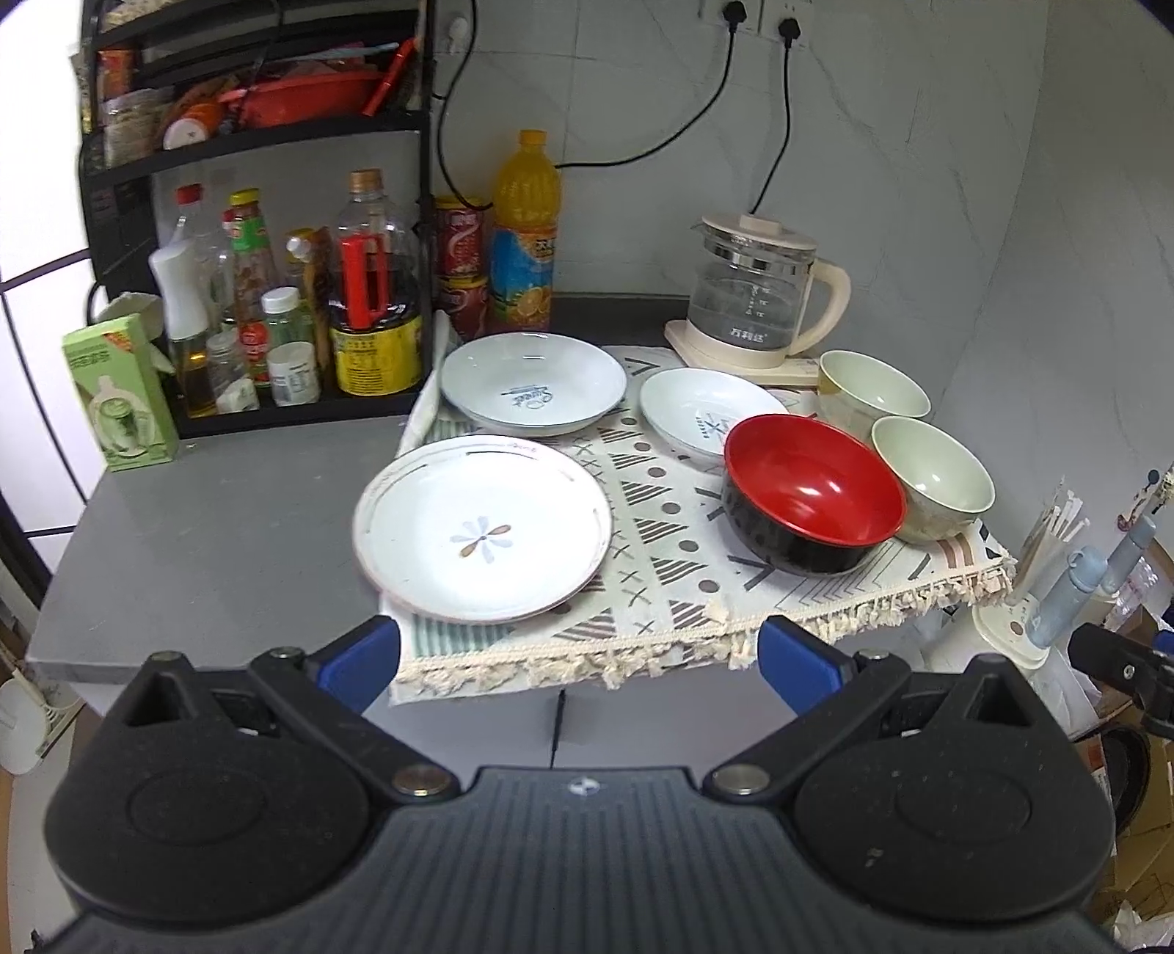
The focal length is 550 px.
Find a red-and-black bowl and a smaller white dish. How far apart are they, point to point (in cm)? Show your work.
Red-and-black bowl: at (808, 498), depth ~ 46.5 cm
Smaller white dish: at (523, 382), depth ~ 60.0 cm
Difference in the image plane ~ 29.9 cm
Depth difference = 60.0 - 46.5 = 13.5 cm
Straight-line distance = sqrt(difference in the image plane**2 + depth difference**2) = sqrt(29.9**2 + 13.5**2) = 32.8 cm
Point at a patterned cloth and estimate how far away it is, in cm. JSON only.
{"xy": [679, 591], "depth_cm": 40.1}
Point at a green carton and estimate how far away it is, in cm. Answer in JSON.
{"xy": [124, 425], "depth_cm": 40.8}
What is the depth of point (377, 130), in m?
0.379
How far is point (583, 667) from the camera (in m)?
0.366
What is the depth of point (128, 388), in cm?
38.8
